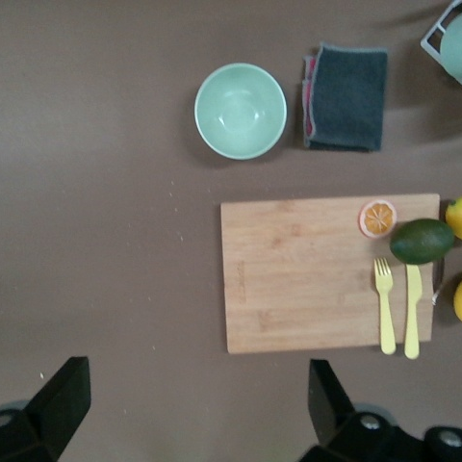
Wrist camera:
> Which way, and how far, should the hand shift sideways to be centered on the avocado located at <423, 240> (inches)?
11.1 to the right
> Measure the sideways offset of the green bowl located at <241, 108> from the jaws. Report lengths in inches.
1.3 to the right
> tell me up or down in the wrist image to point at the green bowl located at <241, 108>
up
